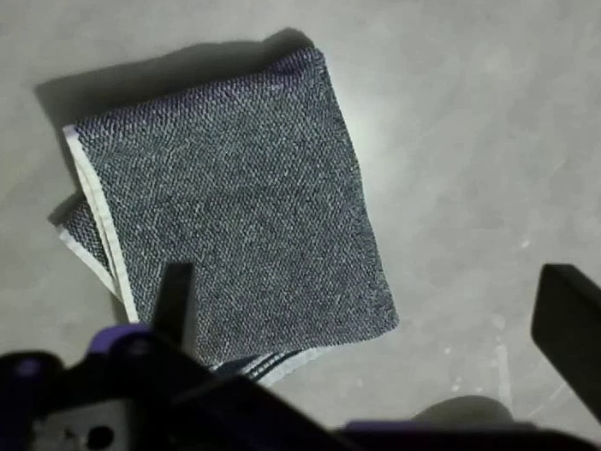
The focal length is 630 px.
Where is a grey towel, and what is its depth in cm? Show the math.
Pixel: (219, 165)
Endpoints: (95, 271), (360, 185)
Apparent size = √((360 − 95)² + (271 − 185)²) = 279 px
Real size ≈ 21.3 cm
Distance from the camera = focal length × real size ÷ apparent size = 630 × 21.3 ÷ 279 = 48.1 cm
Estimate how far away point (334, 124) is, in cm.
45.8
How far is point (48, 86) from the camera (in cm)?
43.4
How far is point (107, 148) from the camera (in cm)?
42.1
